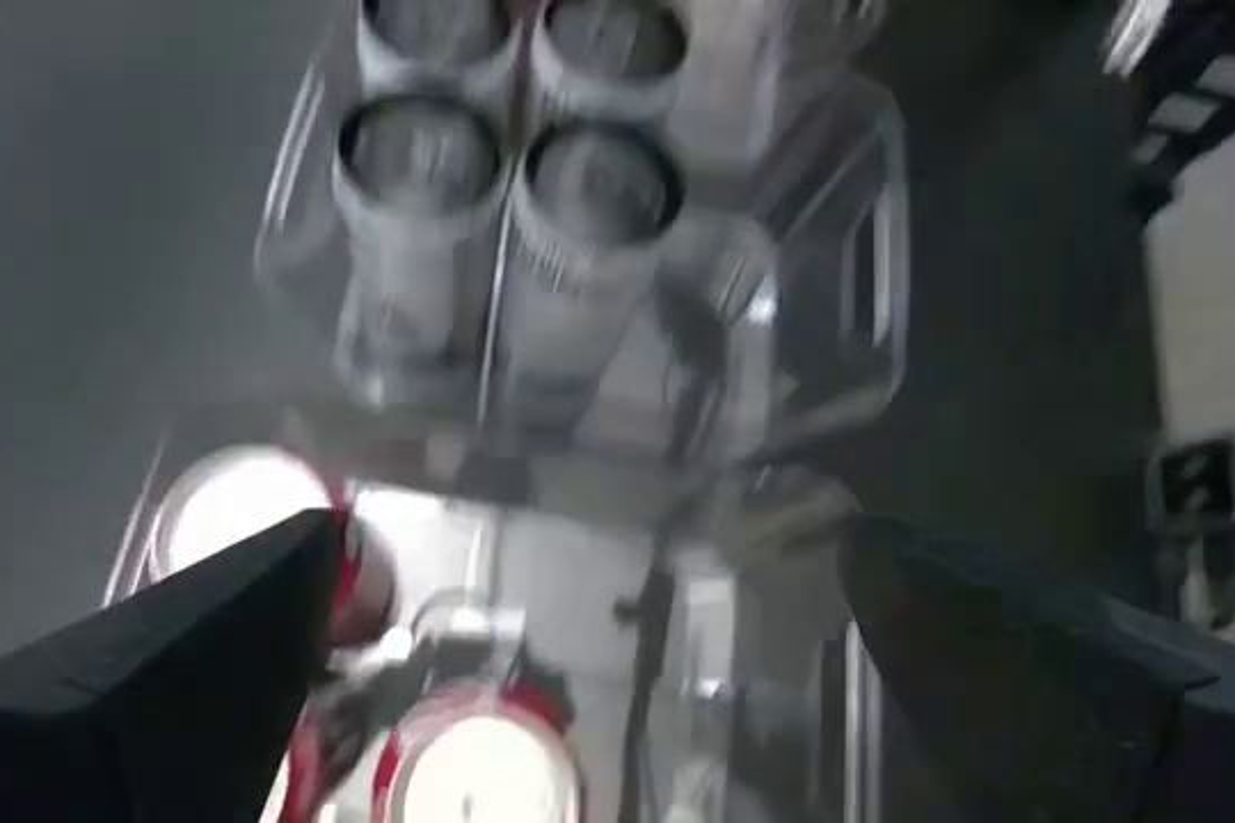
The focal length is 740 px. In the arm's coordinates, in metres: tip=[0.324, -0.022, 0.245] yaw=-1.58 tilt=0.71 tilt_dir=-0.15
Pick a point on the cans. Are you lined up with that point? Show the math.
Cans: pixel (469, 773)
Going straight down, the gripper lands at: (491, 647)
Error right in the image ~ -0.014 m
Error up in the image ~ -0.042 m
Image right, in the arm's axes = (cos(yaw), sin(yaw)) = (cos(-1.58), sin(-1.58)) = (-0.009, -1.000)
Image up, in the arm's axes = (-sin(yaw), cos(yaw)) = (1.000, -0.009)
Move = error right * image right + error up * image up = -0.014 * (-0.009, -1.000) + (-0.042) * (1.000, -0.009) = (-0.042, 0.014) m
Goal = tip + move = (0.324, -0.022) + (-0.042, 0.014) = (0.282, -0.008) m
Length of the move = sqrt((-0.042)**2 + 0.014**2) = 0.044 m
Lined up (within 0.02 m)? 0.044 >= 0.02, so no
